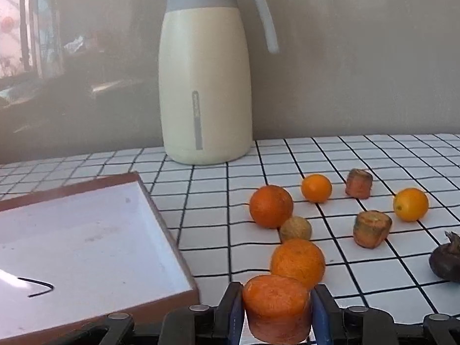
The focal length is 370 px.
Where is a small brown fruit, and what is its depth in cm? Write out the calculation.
Location: (295, 229)
Edge pixels: (279, 229), (311, 226)
Apparent size = √((311 − 279)² + (229 − 226)²) = 32 px
Physical size ≈ 2.8 cm
Distance = focal length × physical size / apparent size = 370 × 2.8 / 32 = 32.4 cm
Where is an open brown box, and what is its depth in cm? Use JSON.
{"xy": [32, 253], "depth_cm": 29.6}
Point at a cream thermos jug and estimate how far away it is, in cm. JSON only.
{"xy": [205, 81], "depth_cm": 45.4}
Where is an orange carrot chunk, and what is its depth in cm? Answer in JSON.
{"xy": [276, 308], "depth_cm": 13.3}
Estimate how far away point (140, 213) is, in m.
0.366
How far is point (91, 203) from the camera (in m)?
0.347
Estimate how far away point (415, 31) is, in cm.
58.6
